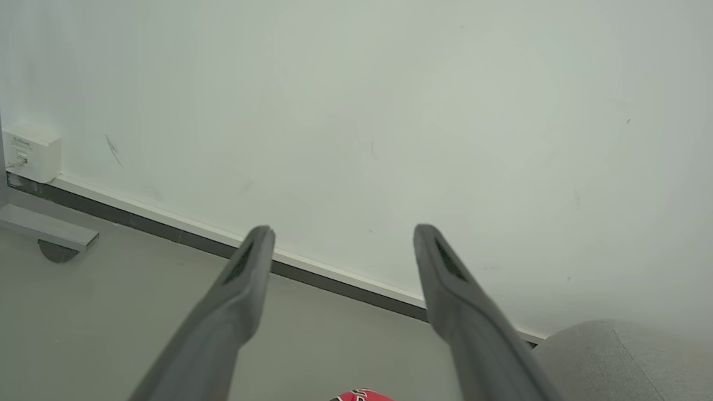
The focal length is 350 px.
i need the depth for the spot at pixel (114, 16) 55.2 cm
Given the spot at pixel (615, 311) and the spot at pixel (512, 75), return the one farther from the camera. the spot at pixel (615, 311)
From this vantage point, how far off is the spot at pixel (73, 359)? 49.2 cm
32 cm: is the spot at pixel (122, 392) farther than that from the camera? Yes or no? yes
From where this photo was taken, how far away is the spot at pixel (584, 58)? 60.3 cm
